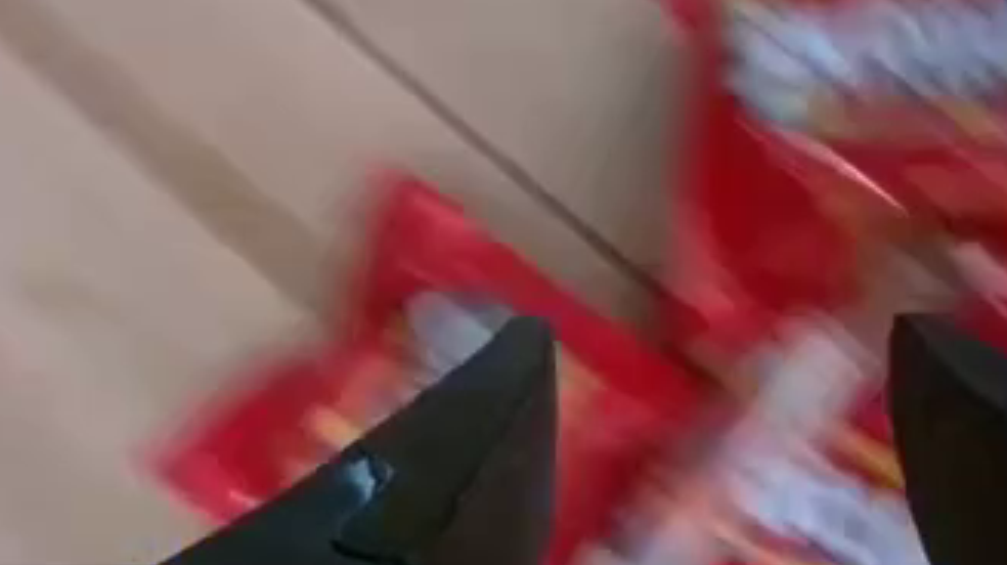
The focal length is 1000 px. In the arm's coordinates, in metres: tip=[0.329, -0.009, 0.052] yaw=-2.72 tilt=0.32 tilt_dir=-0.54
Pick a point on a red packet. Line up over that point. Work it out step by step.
Red packet: at (437, 284)
Spot straight below the gripper: (777, 297)
Gap right in the picture ~ -0.054 m
Gap up in the picture ~ 0.000 m
Picture right, in the arm's axes = (cos(yaw), sin(yaw)) = (cos(-2.72), sin(-2.72)) = (-0.912, -0.409)
Picture up, in the arm's axes = (-sin(yaw), cos(yaw)) = (0.409, -0.912)
Move = gap right * picture right + gap up * picture up = -0.054 * (-0.912, -0.409) + 0.000 * (0.409, -0.912) = (0.049, 0.022) m
Goal = tip + move = (0.329, -0.009) + (0.049, 0.022) = (0.378, 0.013) m
Length of the move = sqrt(0.049**2 + 0.022**2) = 0.054 m
Lined up before the move (within 0.02 m)? 0.054 >= 0.02, so no
